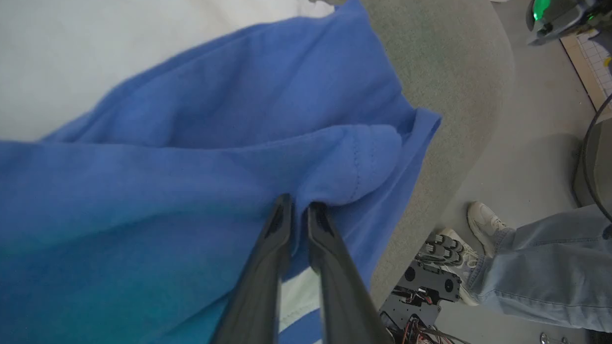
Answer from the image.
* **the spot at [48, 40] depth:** 0.084m.
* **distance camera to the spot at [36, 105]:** 0.083m.
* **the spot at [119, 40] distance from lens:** 0.097m.
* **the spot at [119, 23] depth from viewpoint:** 0.097m.
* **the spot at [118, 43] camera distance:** 0.097m.
